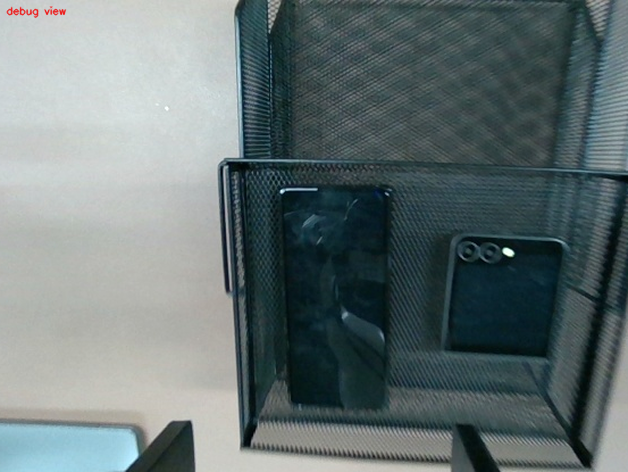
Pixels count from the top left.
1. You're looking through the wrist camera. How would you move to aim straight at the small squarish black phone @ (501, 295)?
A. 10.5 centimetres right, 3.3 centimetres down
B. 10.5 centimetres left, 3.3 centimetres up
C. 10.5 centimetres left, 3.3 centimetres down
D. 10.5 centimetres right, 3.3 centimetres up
D. 10.5 centimetres right, 3.3 centimetres up
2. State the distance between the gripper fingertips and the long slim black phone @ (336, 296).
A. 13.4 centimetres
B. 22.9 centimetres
A. 13.4 centimetres
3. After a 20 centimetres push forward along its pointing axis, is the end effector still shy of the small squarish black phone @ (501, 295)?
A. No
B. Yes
A. No
